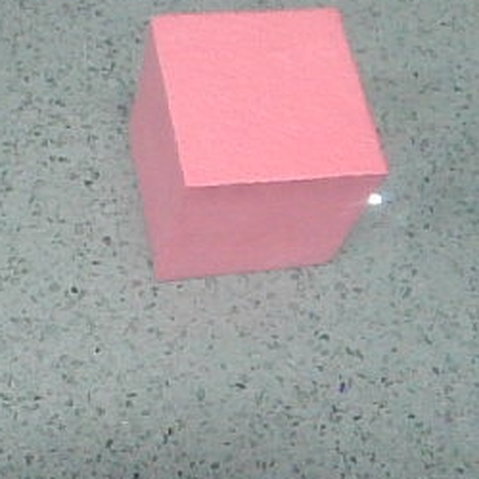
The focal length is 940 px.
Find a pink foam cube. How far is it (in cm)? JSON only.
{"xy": [257, 152], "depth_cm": 26.0}
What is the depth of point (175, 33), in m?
0.273
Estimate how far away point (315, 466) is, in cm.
28.5
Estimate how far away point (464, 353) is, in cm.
30.8
